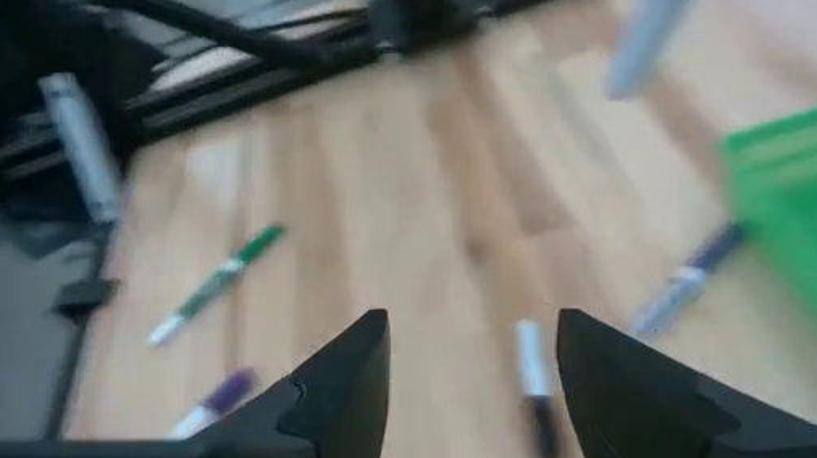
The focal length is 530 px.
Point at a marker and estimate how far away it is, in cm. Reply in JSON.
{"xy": [230, 271], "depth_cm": 42.3}
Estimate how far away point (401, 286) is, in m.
0.378
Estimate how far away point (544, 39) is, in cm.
51.1
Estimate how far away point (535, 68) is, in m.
0.488
